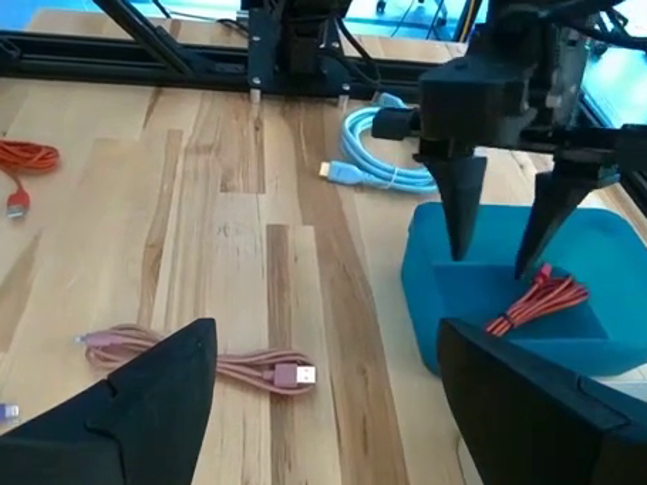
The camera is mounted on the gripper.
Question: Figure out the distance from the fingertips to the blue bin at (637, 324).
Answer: I'd put it at 36.3 cm.

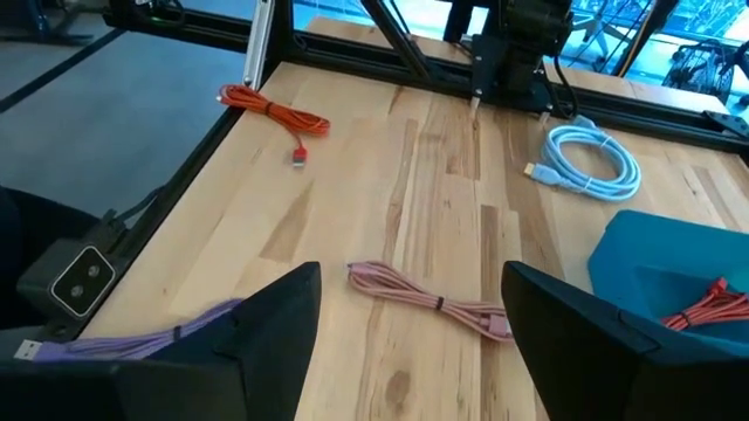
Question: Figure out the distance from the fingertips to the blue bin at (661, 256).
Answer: I'd put it at 39.1 cm.

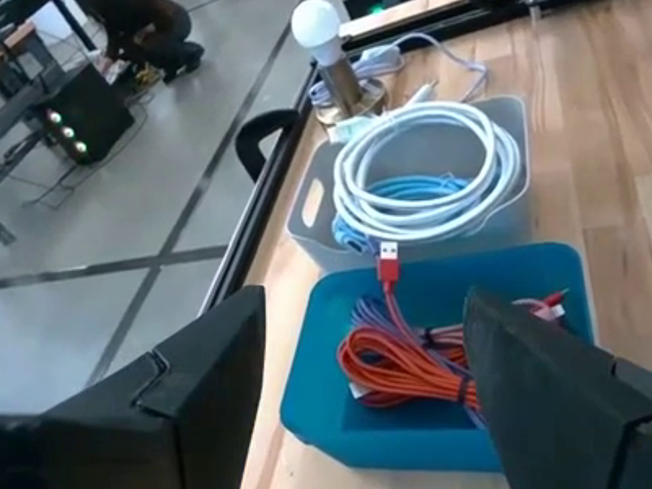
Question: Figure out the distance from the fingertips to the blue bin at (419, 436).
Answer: I'd put it at 21.7 cm.

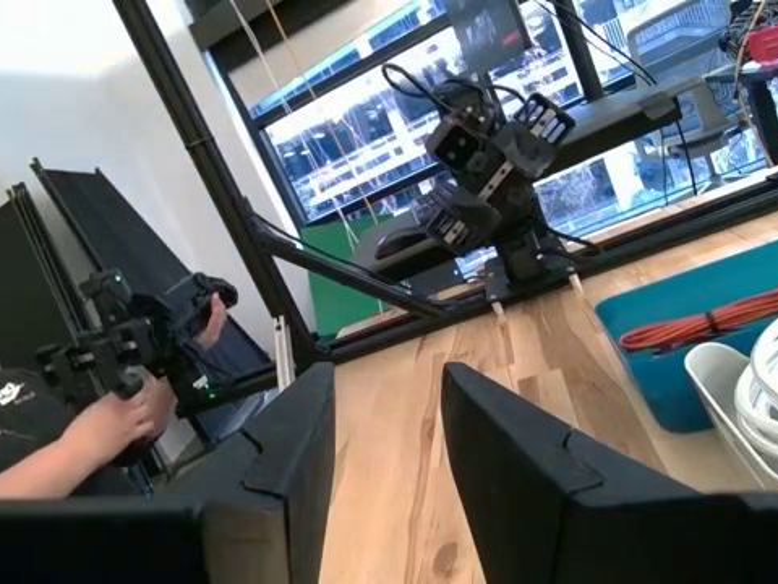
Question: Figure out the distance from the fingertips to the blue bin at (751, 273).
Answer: I'd put it at 44.6 cm.

